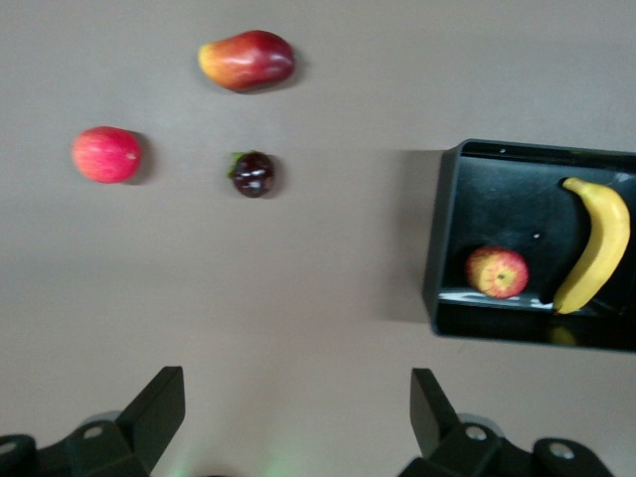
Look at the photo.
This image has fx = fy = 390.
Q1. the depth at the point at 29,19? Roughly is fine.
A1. ~516 millimetres

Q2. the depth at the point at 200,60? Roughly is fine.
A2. ~486 millimetres

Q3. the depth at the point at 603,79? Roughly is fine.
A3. ~503 millimetres

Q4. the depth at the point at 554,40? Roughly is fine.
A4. ~495 millimetres

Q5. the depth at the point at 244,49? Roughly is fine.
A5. ~460 millimetres

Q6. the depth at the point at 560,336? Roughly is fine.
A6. ~502 millimetres

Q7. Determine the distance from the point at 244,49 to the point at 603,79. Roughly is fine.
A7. ~465 millimetres

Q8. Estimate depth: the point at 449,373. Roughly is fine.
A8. ~601 millimetres

